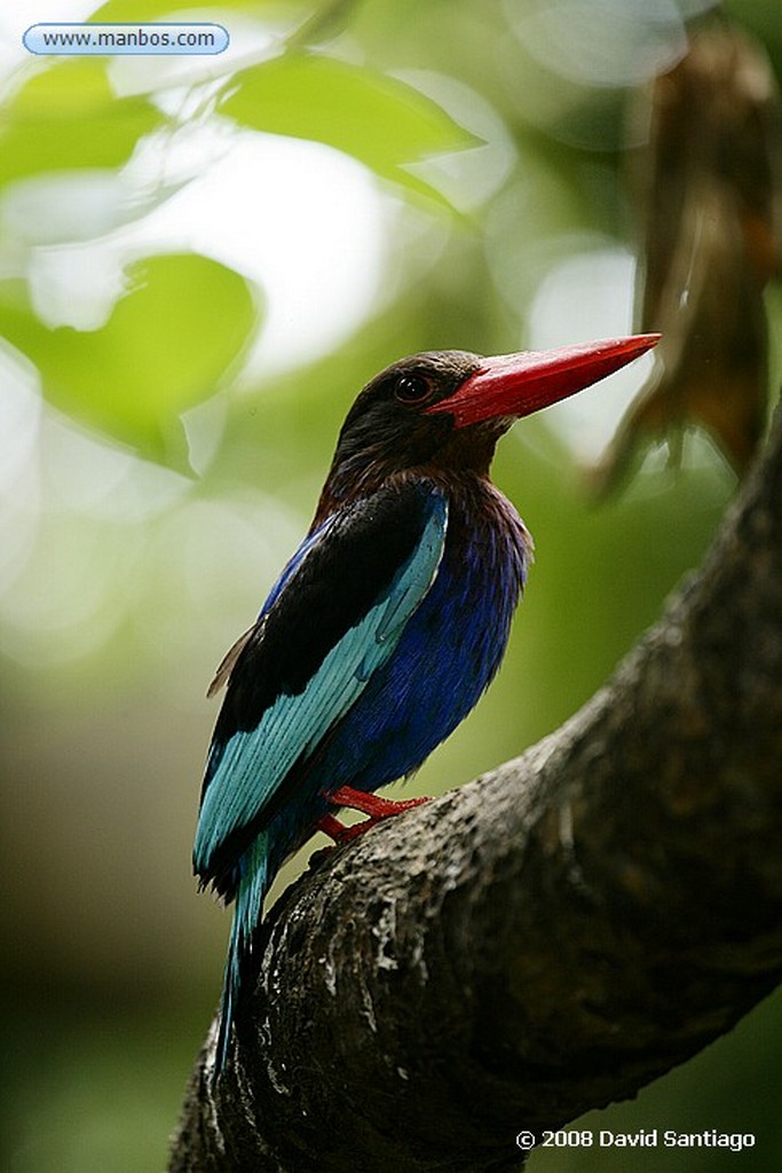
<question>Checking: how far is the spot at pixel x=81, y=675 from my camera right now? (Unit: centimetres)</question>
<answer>66.2 centimetres</answer>
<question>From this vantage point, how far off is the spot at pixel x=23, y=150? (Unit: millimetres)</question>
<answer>421 millimetres</answer>
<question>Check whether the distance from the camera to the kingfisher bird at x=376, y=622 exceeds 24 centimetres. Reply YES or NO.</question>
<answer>YES</answer>
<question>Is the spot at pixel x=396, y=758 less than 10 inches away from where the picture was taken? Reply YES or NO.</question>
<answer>NO</answer>
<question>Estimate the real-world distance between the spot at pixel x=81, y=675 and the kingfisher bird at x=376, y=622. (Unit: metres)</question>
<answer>0.196 metres</answer>
